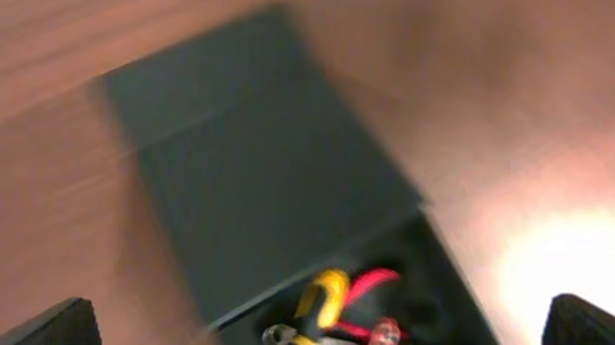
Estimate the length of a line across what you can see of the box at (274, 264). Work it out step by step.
Physical span ≈ 19.1 cm
Edge pixels: (196, 306), (415, 189)
Span in pixels = √((415 − 196)² + (306 − 189)²) = 248 px
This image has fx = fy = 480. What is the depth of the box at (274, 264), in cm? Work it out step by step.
Depth = focal length × physical span / span in pixels = 480 × 19.1 / 248 = 37.0 cm
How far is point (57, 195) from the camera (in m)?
0.416
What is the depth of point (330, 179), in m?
0.396
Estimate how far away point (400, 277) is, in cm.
45.0
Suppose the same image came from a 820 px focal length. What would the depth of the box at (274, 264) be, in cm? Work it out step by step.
Depth = focal length × physical span / span in pixels = 820 × 19.1 / 248 = 63.2 cm
